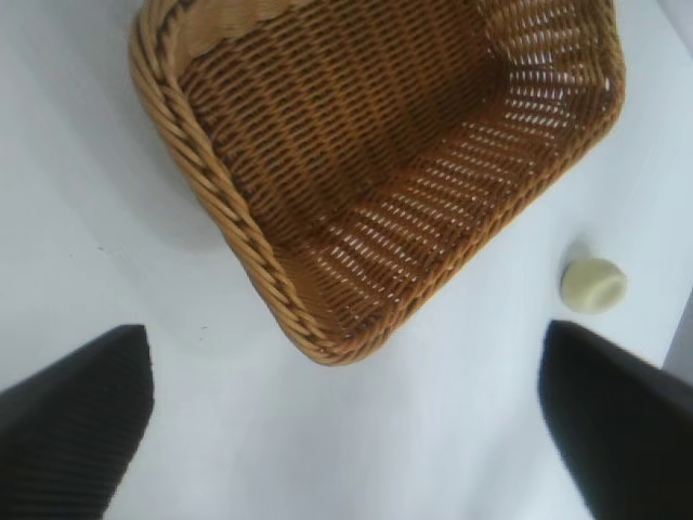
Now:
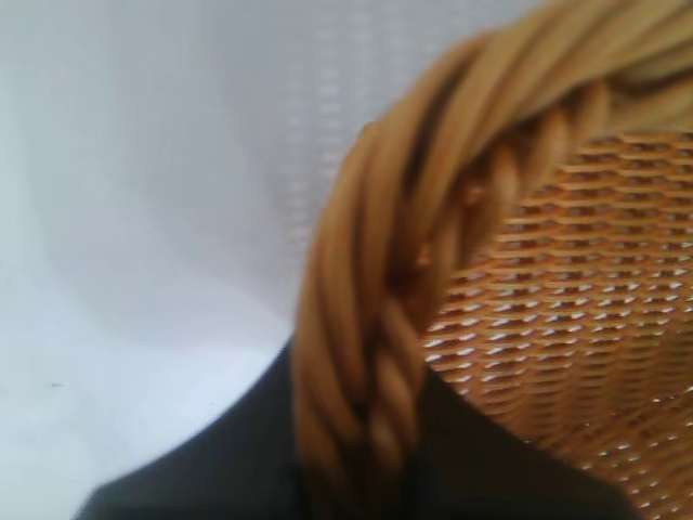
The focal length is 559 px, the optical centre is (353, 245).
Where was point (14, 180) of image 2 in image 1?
[52, 90]
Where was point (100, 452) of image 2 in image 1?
[127, 284]
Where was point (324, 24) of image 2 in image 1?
out of view
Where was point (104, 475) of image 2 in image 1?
[132, 302]
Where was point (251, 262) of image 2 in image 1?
hidden
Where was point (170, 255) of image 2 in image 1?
[151, 137]
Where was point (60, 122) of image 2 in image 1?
[75, 52]
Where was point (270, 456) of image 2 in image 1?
on the gripper
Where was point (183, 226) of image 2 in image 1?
hidden
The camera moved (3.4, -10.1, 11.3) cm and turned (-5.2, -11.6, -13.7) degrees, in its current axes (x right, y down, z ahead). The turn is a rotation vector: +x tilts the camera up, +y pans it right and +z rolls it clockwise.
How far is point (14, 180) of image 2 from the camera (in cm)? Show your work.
Same point in image 1: (52, 90)
Lens distortion: small
Corrected for the turn = (52, 90) rotated by (5.2, 11.6, 13.7) degrees = (225, -4)
Shift in x = 225 − 14 = 211 px
Pixels from centre = 225 − 353 = -128 px
Depth = (focal length × move right − pixels from centre × move ahead) / shift = (559 × 3.4 − (-128) × 11.3) / 211 = (1900.6 − (-1446.4)) / 211 = 3347 / 211 = 15.9 cm
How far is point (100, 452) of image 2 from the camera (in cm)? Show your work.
Same point in image 1: (127, 284)
Lens distortion: small
Corrected for the turn = (127, 284) rotated by (5.2, 11.6, 13.7) degrees = (252, 194)
Shift in y = 194 − 452 = -258 px
Pixels from centre = 194 − 245 = -51 px
Depth = (focal length × move down − pixels from centre × move ahead) / shift = (559 × (-10.1) − (-51) × 11.3) / (-258) = (-5645.9 − (-576.3)) / (-258) = -5069.6 / (-258) = 19.6 cm
